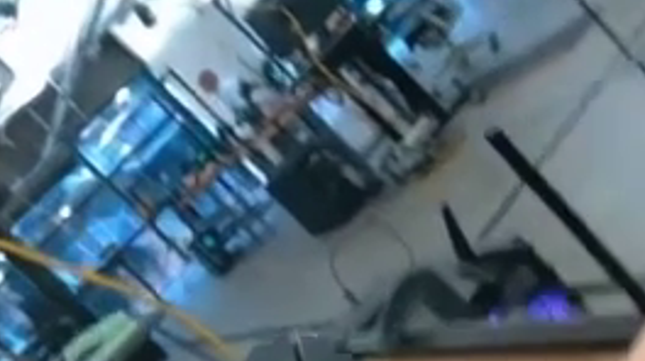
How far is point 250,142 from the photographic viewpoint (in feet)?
15.59

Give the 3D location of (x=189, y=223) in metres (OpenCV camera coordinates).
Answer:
(-0.837, 0.268, 4.845)

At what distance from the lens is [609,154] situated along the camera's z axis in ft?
9.96

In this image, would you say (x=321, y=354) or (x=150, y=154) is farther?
(x=150, y=154)

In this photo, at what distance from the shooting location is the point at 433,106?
4.63 m

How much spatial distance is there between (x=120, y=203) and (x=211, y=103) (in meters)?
0.84

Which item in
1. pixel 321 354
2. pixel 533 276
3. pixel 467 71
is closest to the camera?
pixel 321 354

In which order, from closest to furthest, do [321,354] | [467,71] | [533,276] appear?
[321,354]
[533,276]
[467,71]

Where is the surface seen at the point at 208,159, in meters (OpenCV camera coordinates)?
(-0.705, -0.123, 4.800)

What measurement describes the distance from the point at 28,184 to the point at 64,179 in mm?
250

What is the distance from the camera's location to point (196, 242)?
4860mm

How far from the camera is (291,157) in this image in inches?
185.22

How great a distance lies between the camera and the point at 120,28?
15.627 feet

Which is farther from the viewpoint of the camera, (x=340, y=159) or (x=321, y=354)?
(x=340, y=159)

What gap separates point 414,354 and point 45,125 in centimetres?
446.5

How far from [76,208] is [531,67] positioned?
2.79 meters

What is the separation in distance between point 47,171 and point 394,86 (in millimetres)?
2185

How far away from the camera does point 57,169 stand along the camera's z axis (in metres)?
4.81

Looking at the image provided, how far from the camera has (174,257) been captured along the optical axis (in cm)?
487.0

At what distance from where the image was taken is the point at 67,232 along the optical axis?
4.85 metres

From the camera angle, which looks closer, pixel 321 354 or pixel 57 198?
pixel 321 354

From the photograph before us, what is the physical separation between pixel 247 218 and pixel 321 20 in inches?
49.23

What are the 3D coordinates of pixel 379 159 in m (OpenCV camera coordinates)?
(0.316, -0.114, 4.662)
